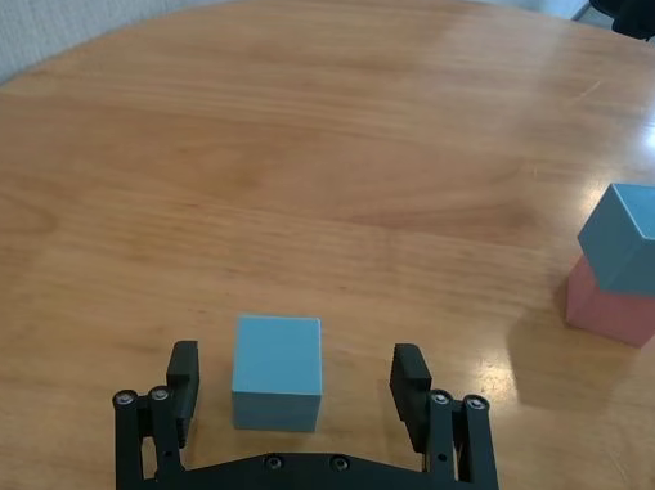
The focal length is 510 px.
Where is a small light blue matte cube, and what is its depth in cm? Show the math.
Position in the image: (278, 371)
Edges: (275, 429), (280, 316)
Apparent size = sqrt((280 - 275)^2 + (429 - 316)^2) = 113 px
Actual size: about 4.1 cm
Depth = focal length * actual size / apparent size = 510 * 4.1 / 113 = 18.5 cm
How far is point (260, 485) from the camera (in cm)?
10.3
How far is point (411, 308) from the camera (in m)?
0.224
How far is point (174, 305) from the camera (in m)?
0.224
